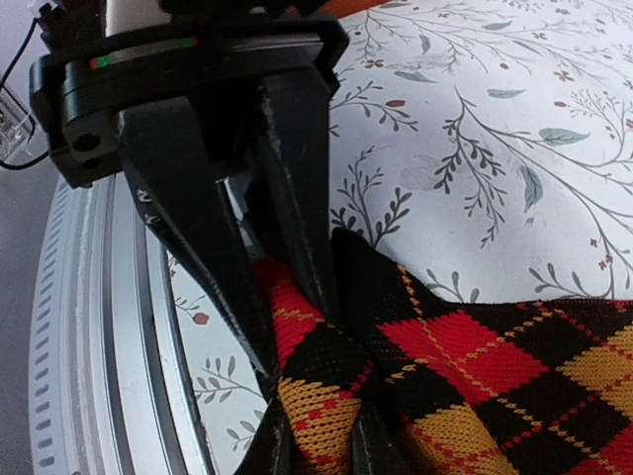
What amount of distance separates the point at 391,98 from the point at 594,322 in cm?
16.0

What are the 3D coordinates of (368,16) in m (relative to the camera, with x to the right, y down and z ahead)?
(0.047, -0.205, 0.269)

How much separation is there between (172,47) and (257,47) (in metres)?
0.025

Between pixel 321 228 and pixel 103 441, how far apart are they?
0.473 feet

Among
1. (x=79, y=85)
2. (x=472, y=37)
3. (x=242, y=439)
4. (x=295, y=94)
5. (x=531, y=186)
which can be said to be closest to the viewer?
(x=79, y=85)

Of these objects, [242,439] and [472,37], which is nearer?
[242,439]

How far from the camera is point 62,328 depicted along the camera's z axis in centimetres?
16.0

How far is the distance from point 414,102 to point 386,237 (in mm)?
93

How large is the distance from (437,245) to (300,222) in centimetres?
6.7

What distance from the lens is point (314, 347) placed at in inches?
3.16

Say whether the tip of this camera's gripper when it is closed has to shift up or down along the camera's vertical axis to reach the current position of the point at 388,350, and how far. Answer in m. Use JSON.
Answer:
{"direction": "up", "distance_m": 0.020}

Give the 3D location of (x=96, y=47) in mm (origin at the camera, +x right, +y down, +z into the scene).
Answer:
(-58, -49, 65)

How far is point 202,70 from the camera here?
0.074 metres

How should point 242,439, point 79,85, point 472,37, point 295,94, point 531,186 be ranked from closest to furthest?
point 79,85 → point 295,94 → point 242,439 → point 531,186 → point 472,37

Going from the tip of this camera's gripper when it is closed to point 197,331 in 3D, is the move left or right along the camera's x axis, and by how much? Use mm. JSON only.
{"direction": "left", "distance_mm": 54}

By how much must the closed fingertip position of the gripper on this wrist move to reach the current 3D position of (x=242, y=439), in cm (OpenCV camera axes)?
(-2.9, 2.3, 1.3)

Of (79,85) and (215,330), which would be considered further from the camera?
(215,330)

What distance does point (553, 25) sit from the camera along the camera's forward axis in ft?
0.652

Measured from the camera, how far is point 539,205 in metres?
0.123

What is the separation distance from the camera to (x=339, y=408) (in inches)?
2.82

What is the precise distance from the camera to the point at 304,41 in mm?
96

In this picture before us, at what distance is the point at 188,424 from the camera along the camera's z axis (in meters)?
0.114

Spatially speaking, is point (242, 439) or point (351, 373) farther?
point (242, 439)

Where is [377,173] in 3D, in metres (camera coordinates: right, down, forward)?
(0.028, -0.029, 0.158)

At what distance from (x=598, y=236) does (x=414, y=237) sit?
82 millimetres

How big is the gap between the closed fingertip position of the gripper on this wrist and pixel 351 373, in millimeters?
25

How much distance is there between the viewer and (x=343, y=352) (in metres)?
0.081
